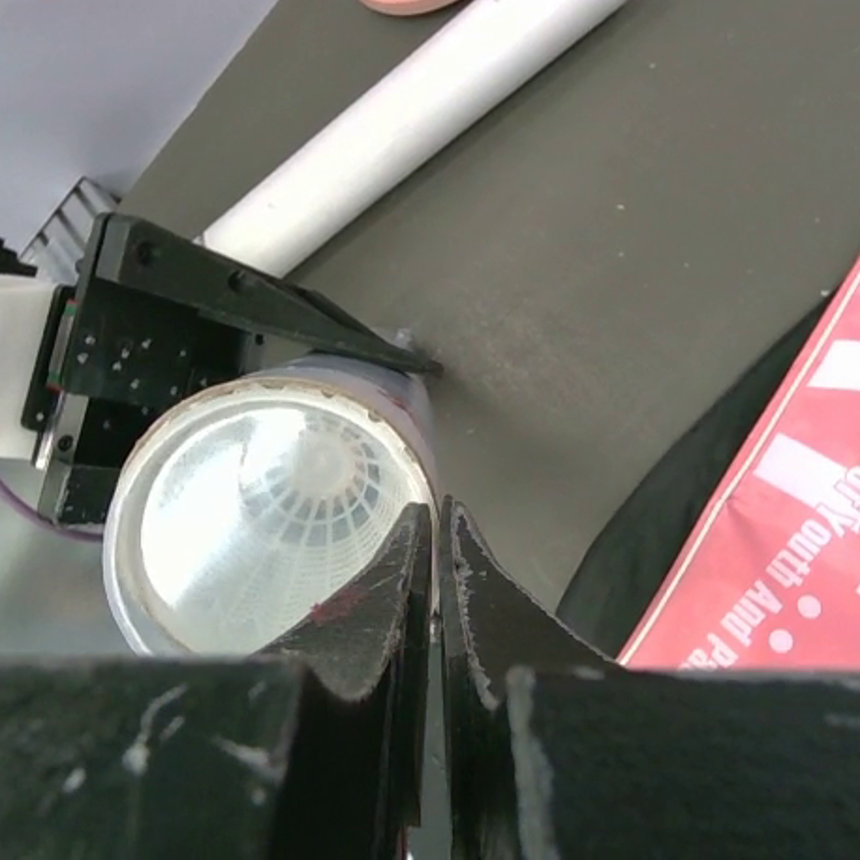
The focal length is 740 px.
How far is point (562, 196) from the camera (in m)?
0.521
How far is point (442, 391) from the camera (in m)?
0.531
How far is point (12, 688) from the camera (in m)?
0.033
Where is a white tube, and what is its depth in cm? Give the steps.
Location: (545, 4)
Edges: (387, 76), (442, 145)
Apparent size = √((442 - 387)² + (145 - 76)²) = 88 px
True size ≈ 6.1 cm
Distance = focal length × true size / apparent size = 740 × 6.1 / 88 = 51.3 cm
